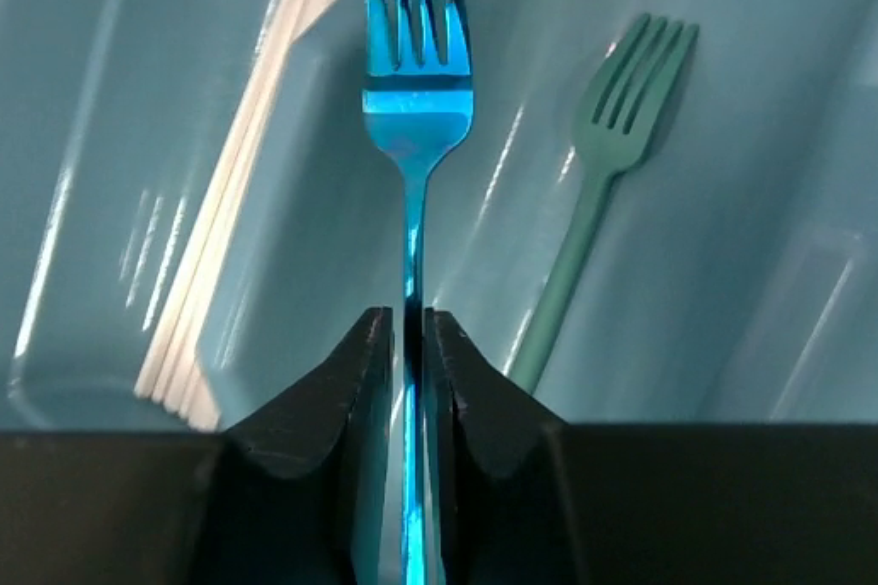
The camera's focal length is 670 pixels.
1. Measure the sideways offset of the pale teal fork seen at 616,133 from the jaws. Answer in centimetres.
5.9 centimetres right
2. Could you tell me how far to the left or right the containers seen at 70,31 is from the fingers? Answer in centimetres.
11.7 centimetres left
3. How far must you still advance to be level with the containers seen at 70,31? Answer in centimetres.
approx. 12.1 centimetres
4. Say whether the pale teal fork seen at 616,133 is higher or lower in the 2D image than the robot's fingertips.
higher
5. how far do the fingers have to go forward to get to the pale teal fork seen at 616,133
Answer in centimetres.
approx. 6.4 centimetres
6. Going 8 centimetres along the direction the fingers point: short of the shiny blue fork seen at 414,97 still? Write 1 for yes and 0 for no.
0
